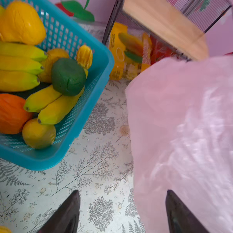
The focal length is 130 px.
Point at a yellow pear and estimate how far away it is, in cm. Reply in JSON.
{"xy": [19, 22], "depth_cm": 23.4}
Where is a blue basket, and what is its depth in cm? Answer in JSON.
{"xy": [59, 150], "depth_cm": 19.4}
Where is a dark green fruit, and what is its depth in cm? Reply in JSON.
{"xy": [67, 77], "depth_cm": 24.5}
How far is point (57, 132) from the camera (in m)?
0.274
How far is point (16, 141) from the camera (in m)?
0.232
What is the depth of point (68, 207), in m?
0.075
